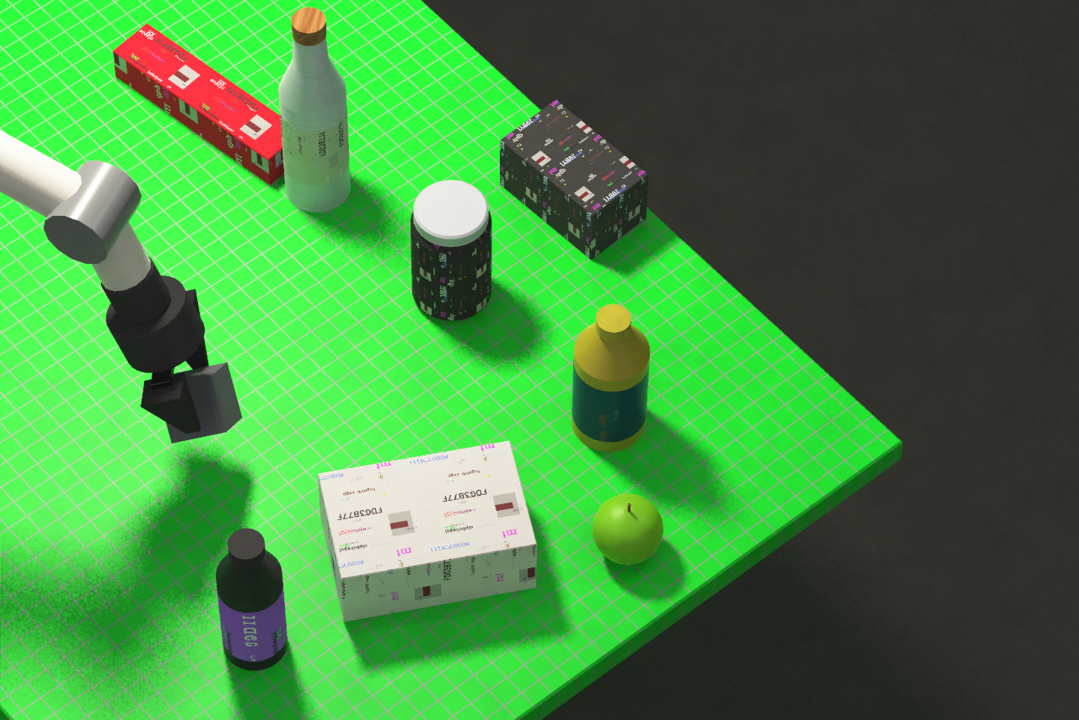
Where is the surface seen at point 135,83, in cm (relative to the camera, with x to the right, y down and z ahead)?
(-37.7, -25.7, 346.9)

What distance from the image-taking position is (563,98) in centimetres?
427.7

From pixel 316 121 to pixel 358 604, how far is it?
0.45m

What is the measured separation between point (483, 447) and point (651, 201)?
1.07 meters

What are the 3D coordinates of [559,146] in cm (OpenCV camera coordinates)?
(1.8, -19.3, 336.1)

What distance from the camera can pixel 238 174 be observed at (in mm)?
3420

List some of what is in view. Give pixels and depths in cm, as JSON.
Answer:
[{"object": "box", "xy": [427, 530], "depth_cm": 311.1}]

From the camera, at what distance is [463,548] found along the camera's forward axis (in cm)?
310.1

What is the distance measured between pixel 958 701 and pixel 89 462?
3.405 feet

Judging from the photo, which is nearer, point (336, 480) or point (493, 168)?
point (336, 480)

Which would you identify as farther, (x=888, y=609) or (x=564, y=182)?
(x=888, y=609)

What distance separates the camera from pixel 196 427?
123.27 inches

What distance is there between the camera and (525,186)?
338.0cm

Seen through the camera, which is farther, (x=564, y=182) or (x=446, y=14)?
(x=446, y=14)

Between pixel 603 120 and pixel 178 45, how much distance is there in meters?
0.90

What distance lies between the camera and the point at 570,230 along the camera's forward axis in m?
3.36

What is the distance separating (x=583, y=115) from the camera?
4.26 metres

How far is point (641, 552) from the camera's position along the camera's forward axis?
3142 millimetres
